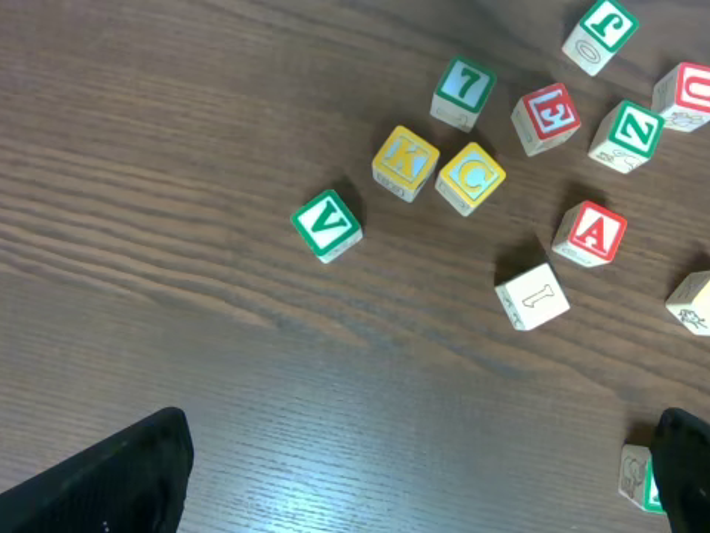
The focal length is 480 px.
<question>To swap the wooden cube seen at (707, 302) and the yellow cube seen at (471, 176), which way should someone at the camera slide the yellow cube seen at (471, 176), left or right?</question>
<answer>right</answer>
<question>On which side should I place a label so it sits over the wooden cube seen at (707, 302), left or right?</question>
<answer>right</answer>
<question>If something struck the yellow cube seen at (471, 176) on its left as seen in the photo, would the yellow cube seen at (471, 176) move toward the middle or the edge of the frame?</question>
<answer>the edge</answer>
